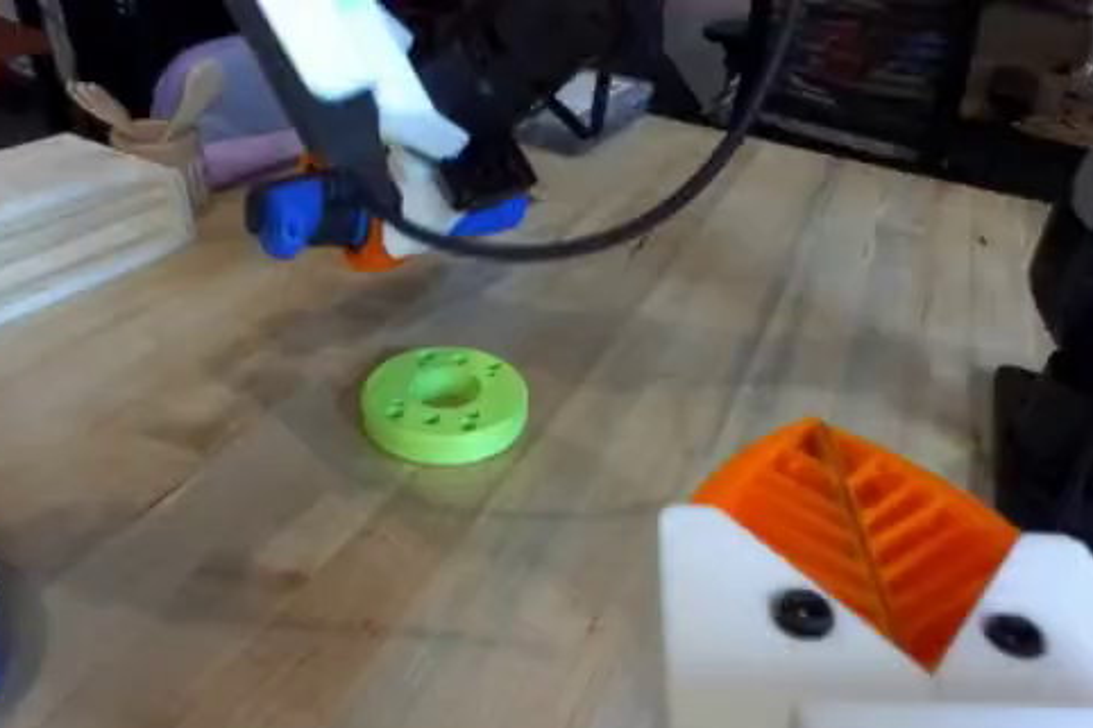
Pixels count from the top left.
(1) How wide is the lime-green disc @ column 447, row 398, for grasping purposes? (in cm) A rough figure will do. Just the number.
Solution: 9
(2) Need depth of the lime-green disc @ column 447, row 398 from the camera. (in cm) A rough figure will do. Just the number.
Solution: 46
